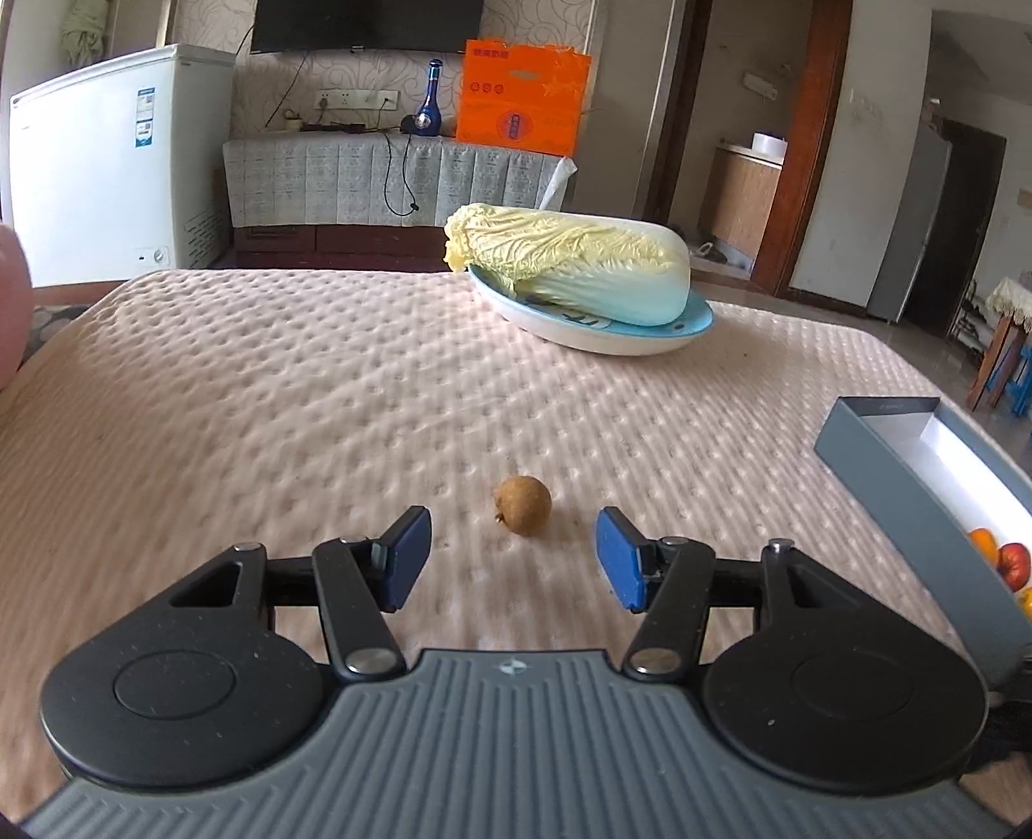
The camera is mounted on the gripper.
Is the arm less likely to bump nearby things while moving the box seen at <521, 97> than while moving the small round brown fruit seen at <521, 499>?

no

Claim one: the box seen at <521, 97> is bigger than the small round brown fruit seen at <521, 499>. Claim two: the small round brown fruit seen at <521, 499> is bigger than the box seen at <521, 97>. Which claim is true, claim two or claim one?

claim one

